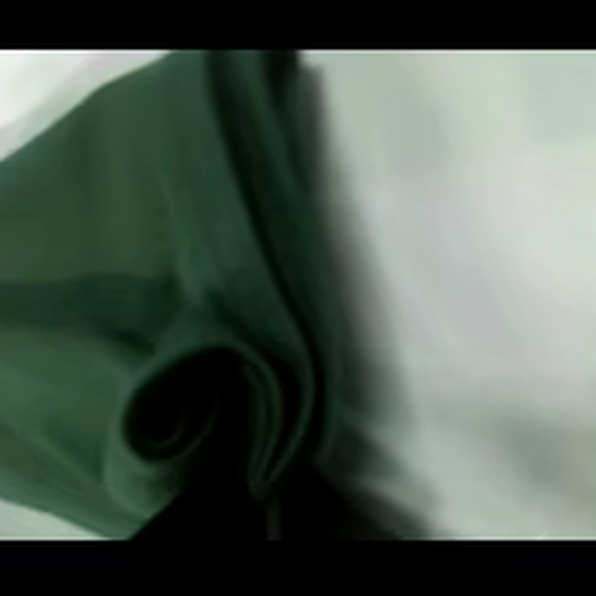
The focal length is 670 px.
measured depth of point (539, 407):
0.149 meters
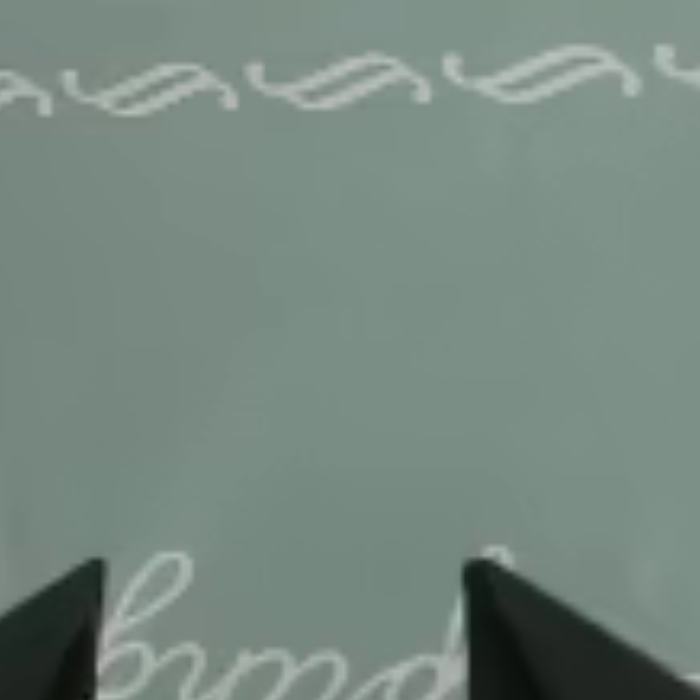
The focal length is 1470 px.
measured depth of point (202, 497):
0.310 meters
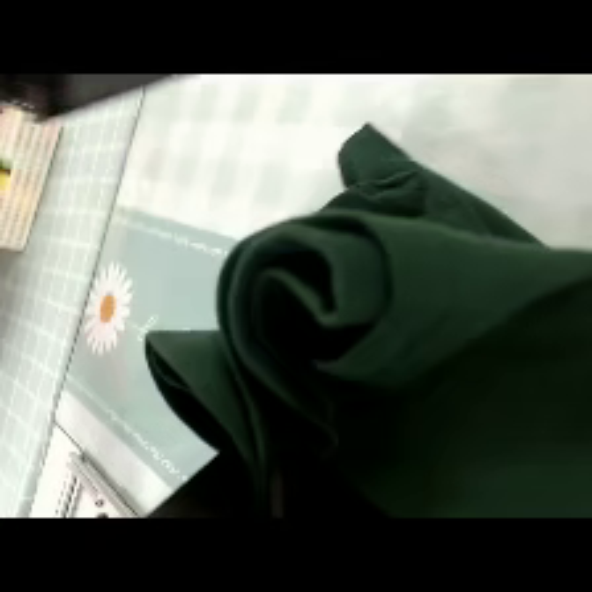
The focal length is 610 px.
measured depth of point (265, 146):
0.622 meters
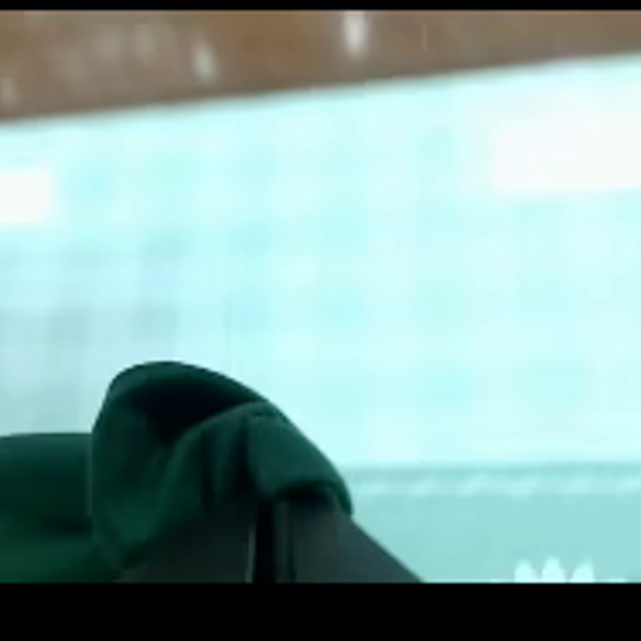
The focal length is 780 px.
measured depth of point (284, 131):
0.756 meters
